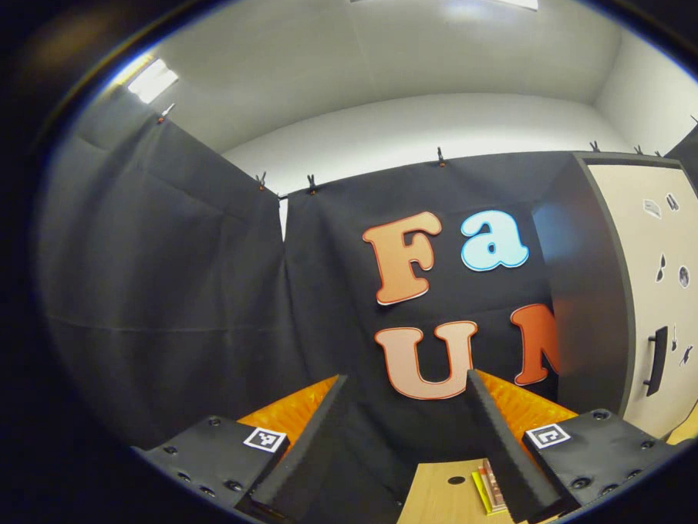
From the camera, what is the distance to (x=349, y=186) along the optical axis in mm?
940

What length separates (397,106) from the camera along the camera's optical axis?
159.1cm

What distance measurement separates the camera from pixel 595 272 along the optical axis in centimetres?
26.2

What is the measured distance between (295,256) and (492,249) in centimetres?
68.3

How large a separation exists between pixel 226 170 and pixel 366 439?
1.149 m

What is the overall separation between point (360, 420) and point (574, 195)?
3.259ft

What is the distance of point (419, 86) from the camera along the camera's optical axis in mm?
1490

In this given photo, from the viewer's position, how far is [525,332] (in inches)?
21.41

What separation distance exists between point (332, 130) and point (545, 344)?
6.581ft

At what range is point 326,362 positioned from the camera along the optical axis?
0.792 metres

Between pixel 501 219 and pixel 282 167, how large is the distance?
5.267 ft

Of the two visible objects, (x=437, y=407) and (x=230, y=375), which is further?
(x=437, y=407)

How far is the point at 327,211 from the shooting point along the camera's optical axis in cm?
92.6

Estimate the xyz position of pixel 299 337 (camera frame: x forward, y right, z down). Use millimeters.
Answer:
(815, -182, 293)

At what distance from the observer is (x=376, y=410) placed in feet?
2.393

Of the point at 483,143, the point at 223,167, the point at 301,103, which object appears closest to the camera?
the point at 223,167

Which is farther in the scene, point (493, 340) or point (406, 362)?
point (406, 362)

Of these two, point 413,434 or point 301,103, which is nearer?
point 413,434

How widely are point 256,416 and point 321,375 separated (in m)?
0.764

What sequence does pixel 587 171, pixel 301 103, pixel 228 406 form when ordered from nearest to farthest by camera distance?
pixel 587 171 → pixel 228 406 → pixel 301 103

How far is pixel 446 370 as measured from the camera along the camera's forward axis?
0.639 metres

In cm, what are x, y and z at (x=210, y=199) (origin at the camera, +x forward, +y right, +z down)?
(59.8, -39.9, -19.2)

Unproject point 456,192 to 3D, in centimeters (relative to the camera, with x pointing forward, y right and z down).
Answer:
(75.1, 35.5, -27.4)
